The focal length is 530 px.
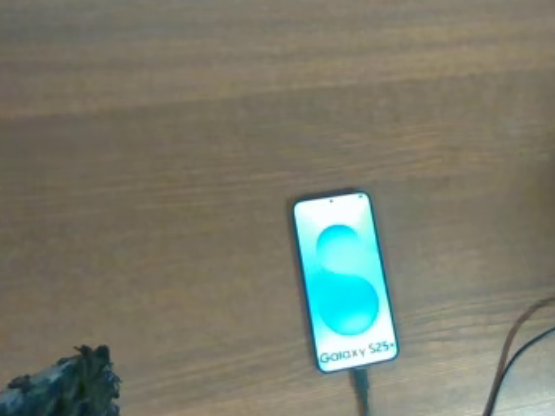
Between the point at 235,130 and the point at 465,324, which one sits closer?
the point at 465,324

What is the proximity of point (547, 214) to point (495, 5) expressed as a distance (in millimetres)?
243

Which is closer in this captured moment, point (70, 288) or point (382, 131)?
point (70, 288)

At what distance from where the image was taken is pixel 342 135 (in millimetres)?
523

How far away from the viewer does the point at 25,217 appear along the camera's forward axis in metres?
0.50

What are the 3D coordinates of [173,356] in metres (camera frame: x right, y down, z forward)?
(-0.087, 0.129, 0.478)

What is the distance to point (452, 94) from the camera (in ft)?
1.75

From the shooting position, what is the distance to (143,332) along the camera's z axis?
482 mm

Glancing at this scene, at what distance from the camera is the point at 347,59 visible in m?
0.54

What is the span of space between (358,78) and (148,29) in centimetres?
21.4

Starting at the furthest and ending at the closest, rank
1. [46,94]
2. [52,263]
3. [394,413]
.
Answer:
[46,94] > [52,263] > [394,413]

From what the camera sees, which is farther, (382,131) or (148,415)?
(382,131)

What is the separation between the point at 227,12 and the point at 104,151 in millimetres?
186

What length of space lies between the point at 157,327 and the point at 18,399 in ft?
1.36

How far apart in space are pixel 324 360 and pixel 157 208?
0.21 metres

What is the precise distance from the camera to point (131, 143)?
520 mm

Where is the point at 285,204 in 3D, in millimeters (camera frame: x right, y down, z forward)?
(10, -3, 507)

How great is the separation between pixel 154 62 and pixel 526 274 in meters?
0.42

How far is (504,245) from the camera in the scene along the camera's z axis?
19.63 inches

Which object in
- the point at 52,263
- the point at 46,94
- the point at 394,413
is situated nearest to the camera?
the point at 394,413

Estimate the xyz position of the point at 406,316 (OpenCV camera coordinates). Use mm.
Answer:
(122, 102, 484)

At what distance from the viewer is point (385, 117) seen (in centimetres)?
52.7

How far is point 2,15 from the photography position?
54.6 cm
